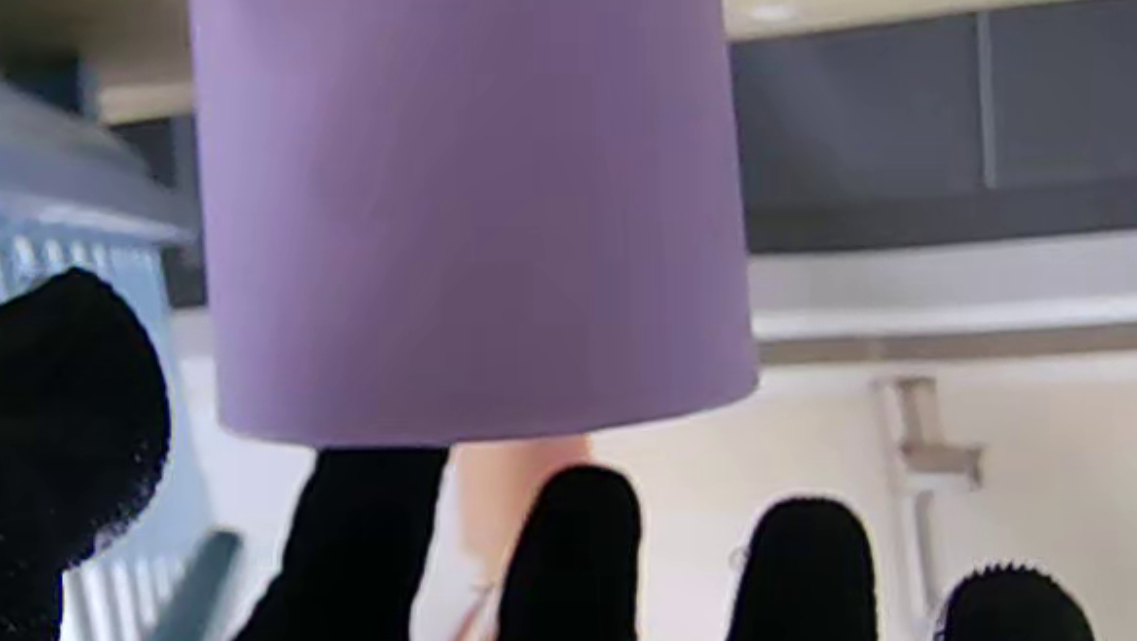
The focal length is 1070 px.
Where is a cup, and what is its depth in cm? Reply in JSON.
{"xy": [460, 28], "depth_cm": 10.8}
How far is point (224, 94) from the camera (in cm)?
12.3
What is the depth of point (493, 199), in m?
0.107
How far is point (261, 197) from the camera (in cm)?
11.8
